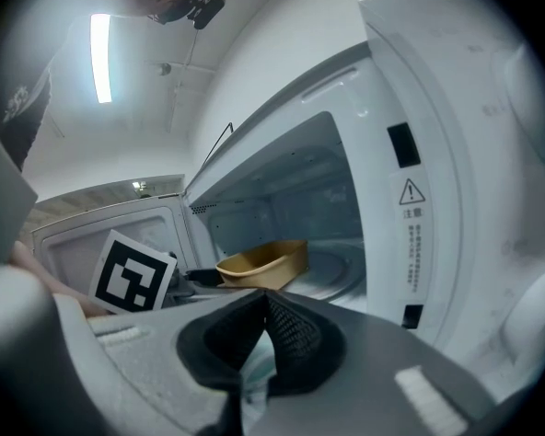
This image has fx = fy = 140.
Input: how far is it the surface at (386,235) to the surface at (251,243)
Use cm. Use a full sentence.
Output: The surface at (386,235) and the surface at (251,243) are 35.3 centimetres apart.
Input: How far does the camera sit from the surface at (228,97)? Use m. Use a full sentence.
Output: The distance from the camera to the surface at (228,97) is 1.189 metres.
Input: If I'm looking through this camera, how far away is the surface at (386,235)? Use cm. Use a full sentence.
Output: The estimated depth of the surface at (386,235) from the camera is 7.1 centimetres.
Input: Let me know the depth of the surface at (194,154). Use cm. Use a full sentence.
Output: From the lens, the surface at (194,154) is about 222.5 centimetres away.
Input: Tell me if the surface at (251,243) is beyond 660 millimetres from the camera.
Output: no
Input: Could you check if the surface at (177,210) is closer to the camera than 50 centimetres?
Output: yes
